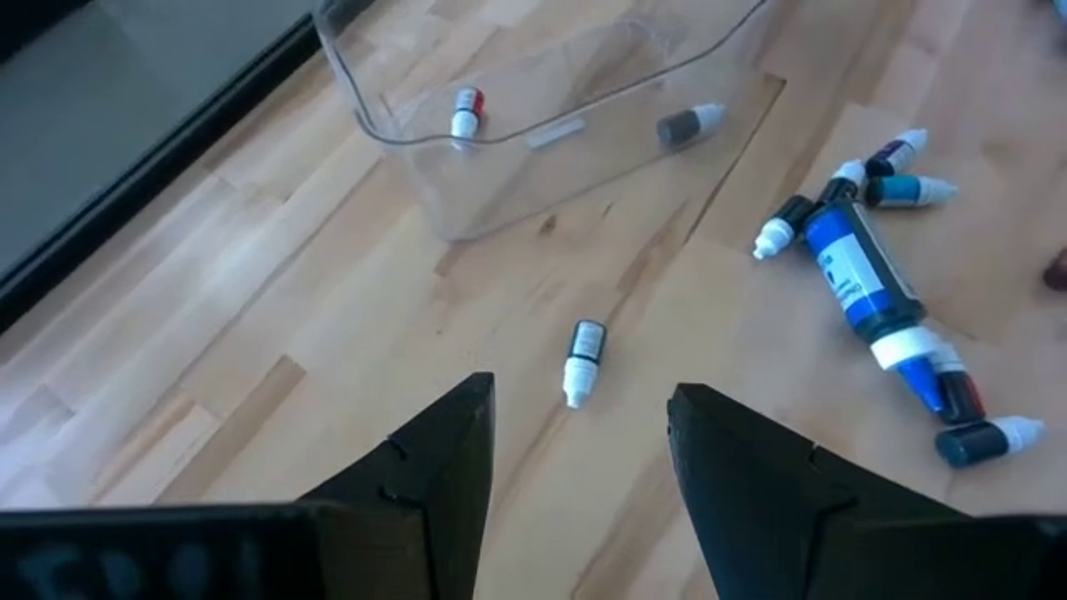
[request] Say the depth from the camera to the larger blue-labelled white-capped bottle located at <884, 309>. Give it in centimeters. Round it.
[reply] ~28 centimeters
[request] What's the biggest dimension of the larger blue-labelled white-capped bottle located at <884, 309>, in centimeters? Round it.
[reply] ~12 centimeters
